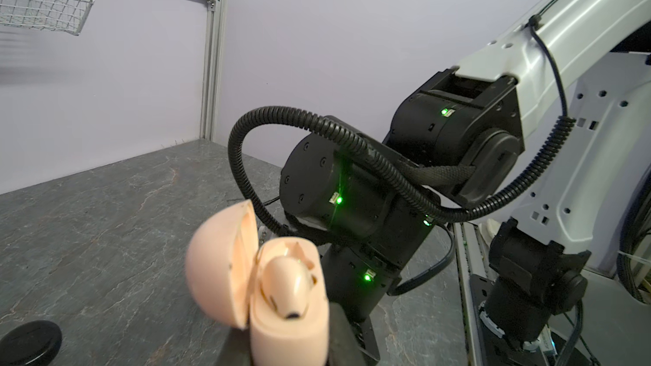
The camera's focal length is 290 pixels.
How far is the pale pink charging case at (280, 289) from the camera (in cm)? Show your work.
Real size: about 2.7 cm
Edges: (231, 326), (319, 261)
Apparent size = sqrt((319 - 231)^2 + (326 - 261)^2) = 109 px
Depth = focal length * real size / apparent size = 290 * 2.7 / 109 = 7.2 cm
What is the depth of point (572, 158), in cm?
31.2
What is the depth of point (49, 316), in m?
0.312
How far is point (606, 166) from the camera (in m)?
0.299
